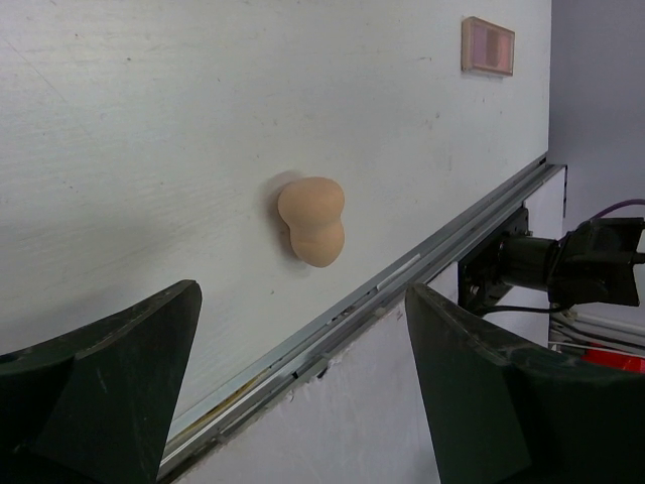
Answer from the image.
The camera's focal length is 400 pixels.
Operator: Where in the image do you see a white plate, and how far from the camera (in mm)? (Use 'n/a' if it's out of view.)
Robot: n/a
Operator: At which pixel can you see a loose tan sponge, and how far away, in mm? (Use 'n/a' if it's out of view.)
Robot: column 313, row 223, 222 mm
